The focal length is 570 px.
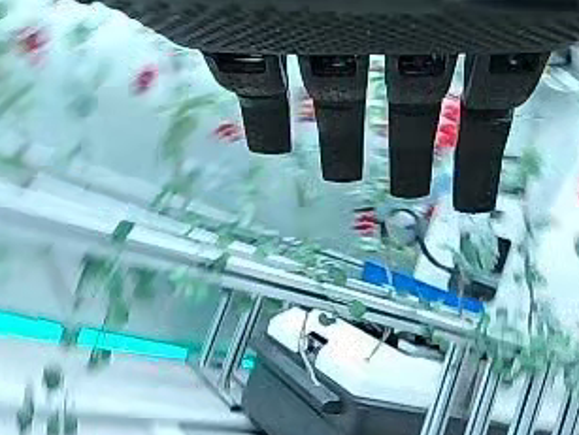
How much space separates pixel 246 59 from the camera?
0.382ft

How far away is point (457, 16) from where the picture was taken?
2.88 inches

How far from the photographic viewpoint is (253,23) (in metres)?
0.083

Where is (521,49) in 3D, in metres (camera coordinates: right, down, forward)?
(0.034, -0.025, 0.080)

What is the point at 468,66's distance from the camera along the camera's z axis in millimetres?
135

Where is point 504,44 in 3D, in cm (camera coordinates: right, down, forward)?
(3.1, -2.5, 7.9)

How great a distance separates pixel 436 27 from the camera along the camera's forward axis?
0.078m

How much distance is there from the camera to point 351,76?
13.1 cm

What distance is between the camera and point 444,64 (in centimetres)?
12.4

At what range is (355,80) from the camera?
0.442 feet

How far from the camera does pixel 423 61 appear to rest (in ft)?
0.392
